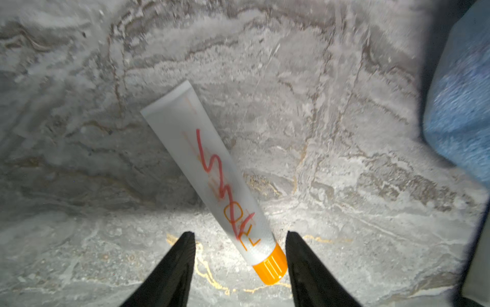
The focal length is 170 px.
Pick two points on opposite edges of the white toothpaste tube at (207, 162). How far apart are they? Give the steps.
Real size ~ 18.2 cm
Opposite edges: (164, 96), (282, 276)
Size in the image = sqrt((282 - 164)**2 + (276 - 96)**2) = 215 px
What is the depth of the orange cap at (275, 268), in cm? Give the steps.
Real size ~ 2.0 cm
Opposite edges: (266, 258), (283, 276)
Size in the image = sqrt((283 - 266)**2 + (276 - 258)**2) = 25 px
Depth = focal length * real size / size in the image = 170 * 2.0 / 25 = 13.6 cm
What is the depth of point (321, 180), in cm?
17.3
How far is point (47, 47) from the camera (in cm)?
15.2
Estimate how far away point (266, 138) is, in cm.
16.9
